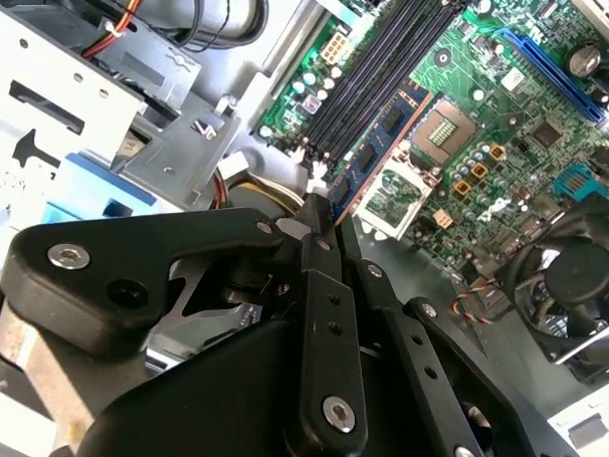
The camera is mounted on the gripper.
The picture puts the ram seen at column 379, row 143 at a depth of 13.3 cm.
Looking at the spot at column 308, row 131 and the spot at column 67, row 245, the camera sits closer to the spot at column 67, row 245.
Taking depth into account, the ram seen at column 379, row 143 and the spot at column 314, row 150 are 17.4 cm apart.
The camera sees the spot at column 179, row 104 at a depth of 25.8 cm.
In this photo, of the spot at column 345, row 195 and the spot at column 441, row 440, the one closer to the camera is the spot at column 441, row 440.
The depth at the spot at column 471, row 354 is 10.2 cm.
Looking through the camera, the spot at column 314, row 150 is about 30.4 cm away.
